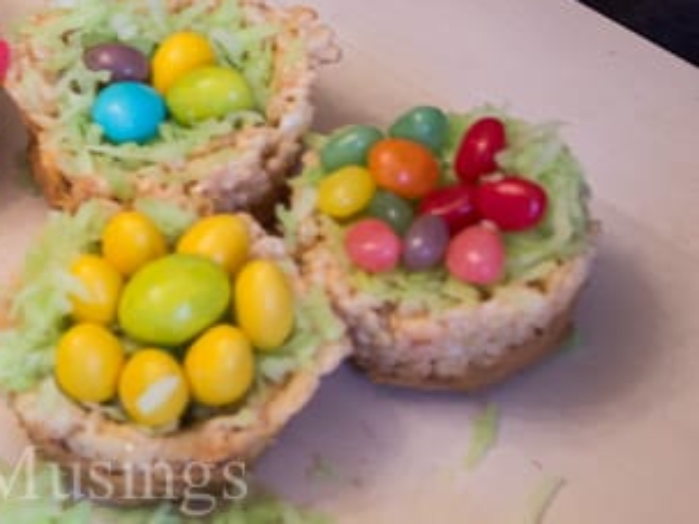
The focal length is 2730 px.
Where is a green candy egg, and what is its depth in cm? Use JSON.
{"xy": [174, 298], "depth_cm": 56.2}
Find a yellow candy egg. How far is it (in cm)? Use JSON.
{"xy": [264, 303], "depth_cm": 56.2}
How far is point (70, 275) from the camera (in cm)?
57.3
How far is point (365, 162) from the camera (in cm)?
59.9
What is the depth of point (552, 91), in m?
0.65
